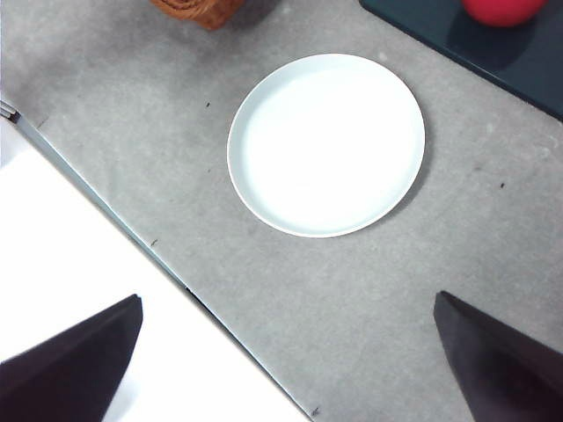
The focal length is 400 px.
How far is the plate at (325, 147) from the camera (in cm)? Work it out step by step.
Physical span ≈ 18.7 cm
Edges: (256, 215), (396, 75)
Span in the image = √((396 − 256)² + (215 − 75)²) = 198 px
Depth = focal length × physical span / span in the image = 400 × 18.7 / 198 = 37.8 cm
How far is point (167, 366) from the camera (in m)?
0.37
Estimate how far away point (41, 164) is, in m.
0.46
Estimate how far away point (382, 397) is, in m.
0.32
